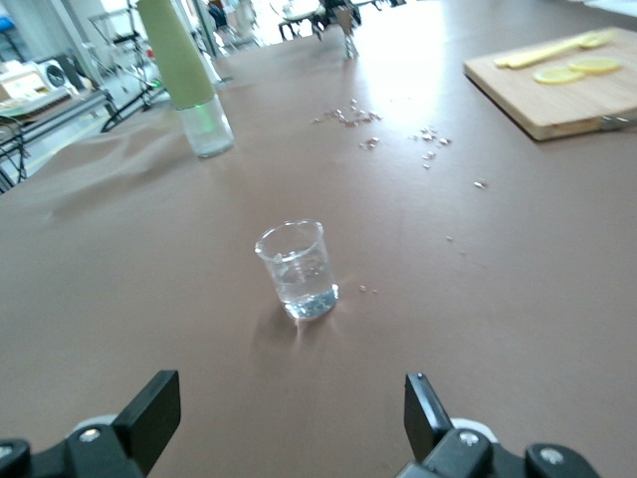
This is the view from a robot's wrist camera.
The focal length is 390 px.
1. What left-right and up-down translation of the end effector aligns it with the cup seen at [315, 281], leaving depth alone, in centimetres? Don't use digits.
one centimetre to the right and two centimetres up
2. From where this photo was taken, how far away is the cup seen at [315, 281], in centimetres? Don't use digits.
twenty-seven centimetres
